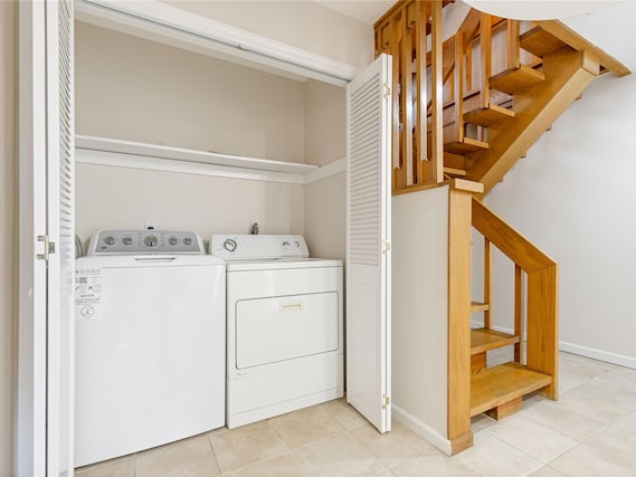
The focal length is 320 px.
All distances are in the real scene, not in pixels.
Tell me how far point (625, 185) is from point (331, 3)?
2647 millimetres

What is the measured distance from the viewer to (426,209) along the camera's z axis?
1.67m

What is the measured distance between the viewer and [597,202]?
271 centimetres

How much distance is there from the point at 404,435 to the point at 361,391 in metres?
0.31

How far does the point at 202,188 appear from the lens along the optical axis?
2.47 metres

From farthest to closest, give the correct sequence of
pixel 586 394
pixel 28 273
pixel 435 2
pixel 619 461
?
1. pixel 586 394
2. pixel 435 2
3. pixel 619 461
4. pixel 28 273

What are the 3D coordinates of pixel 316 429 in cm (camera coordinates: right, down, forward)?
(0, 105, 178)

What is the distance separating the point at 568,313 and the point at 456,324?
7.06 ft

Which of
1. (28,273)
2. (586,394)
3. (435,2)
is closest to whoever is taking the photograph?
(28,273)

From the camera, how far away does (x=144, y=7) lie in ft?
4.80

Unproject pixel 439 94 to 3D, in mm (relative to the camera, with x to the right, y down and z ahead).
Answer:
(661, -780, 1743)

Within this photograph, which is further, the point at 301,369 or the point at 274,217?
the point at 274,217

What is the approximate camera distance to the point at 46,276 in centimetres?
90

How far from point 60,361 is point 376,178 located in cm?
151

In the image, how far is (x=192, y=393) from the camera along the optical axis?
170 centimetres

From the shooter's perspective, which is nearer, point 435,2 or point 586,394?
point 435,2

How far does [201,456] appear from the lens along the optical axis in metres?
1.57

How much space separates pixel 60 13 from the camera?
3.45ft

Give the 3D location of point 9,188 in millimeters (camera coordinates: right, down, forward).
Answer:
(-991, -162, 1055)

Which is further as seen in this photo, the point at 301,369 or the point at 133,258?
the point at 301,369

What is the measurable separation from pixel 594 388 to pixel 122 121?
12.3 ft

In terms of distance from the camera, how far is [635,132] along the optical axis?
2503mm

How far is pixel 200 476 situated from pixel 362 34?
8.55 feet
